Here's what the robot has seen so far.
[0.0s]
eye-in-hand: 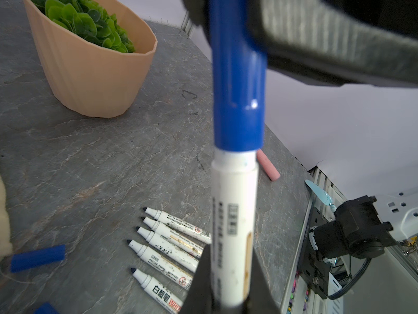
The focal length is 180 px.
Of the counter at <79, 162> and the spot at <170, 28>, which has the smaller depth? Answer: the counter at <79, 162>
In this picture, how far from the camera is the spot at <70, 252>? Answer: around 19.6 cm
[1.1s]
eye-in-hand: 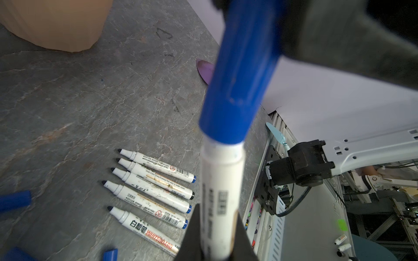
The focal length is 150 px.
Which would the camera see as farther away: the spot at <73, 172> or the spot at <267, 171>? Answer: the spot at <267, 171>
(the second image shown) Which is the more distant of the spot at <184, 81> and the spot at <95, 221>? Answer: the spot at <184, 81>
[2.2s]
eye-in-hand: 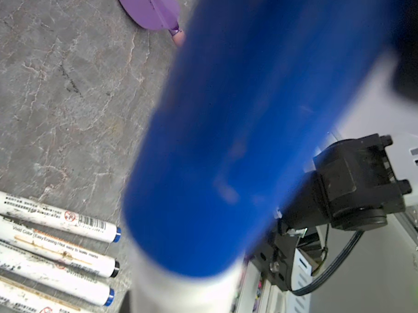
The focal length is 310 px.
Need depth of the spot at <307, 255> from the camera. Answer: around 47.0 cm
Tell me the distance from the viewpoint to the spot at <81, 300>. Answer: around 22.8 cm
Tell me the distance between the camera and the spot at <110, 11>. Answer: around 34.1 cm
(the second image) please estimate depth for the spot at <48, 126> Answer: around 17.1 cm
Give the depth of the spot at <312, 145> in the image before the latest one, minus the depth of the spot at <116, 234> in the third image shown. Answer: 7.8 cm
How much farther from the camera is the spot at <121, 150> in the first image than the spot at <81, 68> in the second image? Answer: 6.7 cm
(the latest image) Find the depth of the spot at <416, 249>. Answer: around 79.1 cm
